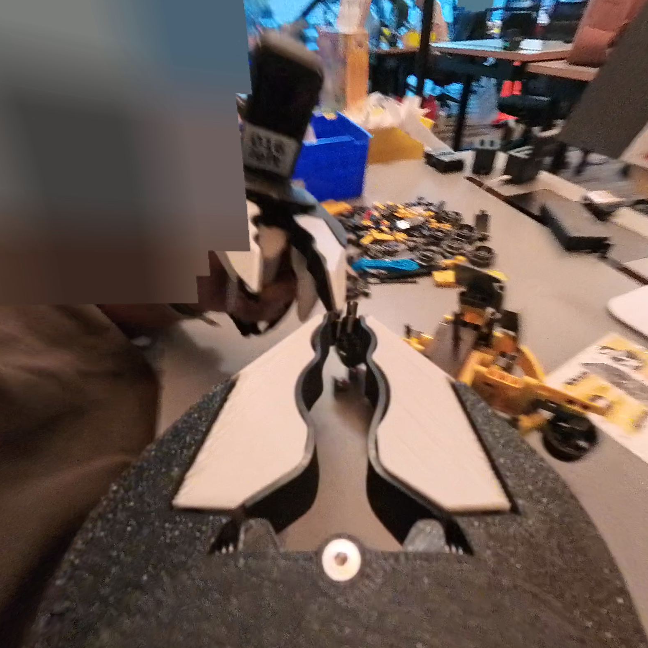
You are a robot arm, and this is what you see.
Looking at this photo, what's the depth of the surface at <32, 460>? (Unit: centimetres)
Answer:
22.8 centimetres
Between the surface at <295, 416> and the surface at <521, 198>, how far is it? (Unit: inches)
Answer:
27.8 inches
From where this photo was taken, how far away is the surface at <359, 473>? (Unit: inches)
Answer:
9.9 inches
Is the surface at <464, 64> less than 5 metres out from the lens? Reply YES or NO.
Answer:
YES
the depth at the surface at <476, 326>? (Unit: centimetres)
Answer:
25.0 centimetres
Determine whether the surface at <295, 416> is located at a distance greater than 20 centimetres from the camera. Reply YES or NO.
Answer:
NO
